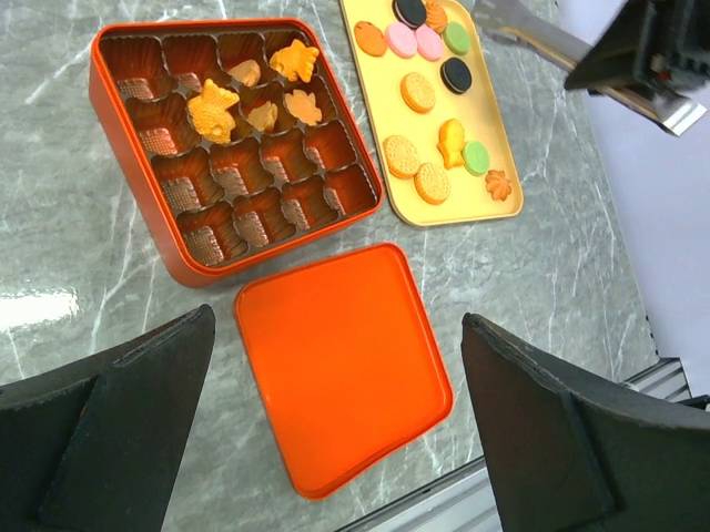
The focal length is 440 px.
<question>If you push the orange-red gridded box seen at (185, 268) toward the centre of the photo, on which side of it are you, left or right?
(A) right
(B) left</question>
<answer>(B)</answer>
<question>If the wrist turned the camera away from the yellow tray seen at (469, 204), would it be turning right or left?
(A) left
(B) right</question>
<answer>(A)</answer>
